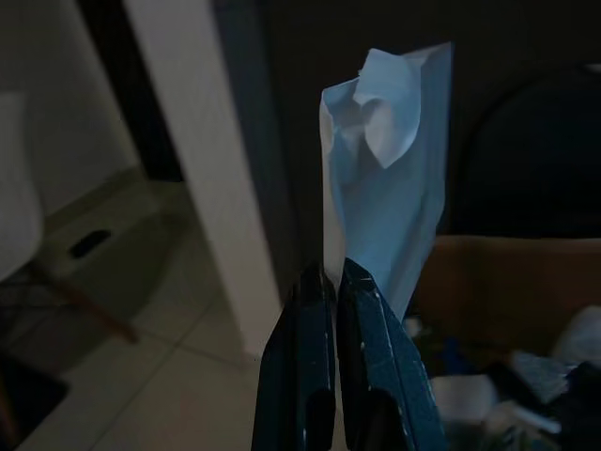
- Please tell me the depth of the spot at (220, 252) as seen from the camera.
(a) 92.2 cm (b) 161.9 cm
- (a)
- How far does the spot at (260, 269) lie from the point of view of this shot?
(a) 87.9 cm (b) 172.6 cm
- (a)
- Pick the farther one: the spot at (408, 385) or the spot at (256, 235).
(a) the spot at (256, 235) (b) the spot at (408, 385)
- (a)
